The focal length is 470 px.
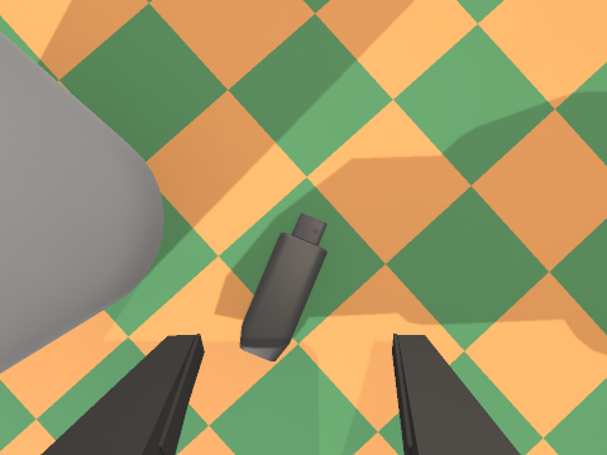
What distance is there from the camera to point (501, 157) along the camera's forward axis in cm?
13.5

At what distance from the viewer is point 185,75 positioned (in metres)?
0.140

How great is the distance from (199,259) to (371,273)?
0.050 metres

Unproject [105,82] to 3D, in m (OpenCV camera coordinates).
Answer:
(-0.057, -0.042, 0.141)

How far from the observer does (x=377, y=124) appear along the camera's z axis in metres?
0.137

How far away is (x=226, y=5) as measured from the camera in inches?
5.51

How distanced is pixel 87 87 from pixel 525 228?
13.5 cm

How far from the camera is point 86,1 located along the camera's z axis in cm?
14.2

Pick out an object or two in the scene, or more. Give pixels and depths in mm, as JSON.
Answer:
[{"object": "plug", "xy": [283, 290], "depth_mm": 129}]

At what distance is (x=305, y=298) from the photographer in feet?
0.425

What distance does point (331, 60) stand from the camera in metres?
0.138

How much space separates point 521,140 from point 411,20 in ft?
0.160

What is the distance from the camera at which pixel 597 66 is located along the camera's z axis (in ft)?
0.441

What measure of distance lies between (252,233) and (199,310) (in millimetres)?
27

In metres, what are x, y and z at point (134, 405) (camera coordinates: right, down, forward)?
(-0.035, 0.038, 0.102)
